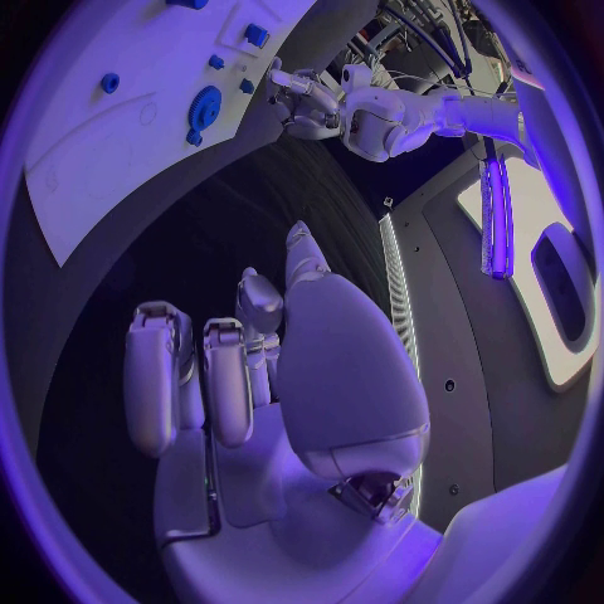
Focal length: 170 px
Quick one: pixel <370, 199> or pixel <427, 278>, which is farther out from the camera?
pixel <370, 199>
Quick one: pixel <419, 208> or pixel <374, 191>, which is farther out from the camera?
pixel <374, 191>
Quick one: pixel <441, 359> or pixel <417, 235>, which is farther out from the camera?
pixel <417, 235>
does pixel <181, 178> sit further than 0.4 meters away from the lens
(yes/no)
No
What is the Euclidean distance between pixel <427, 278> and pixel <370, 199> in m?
1.50
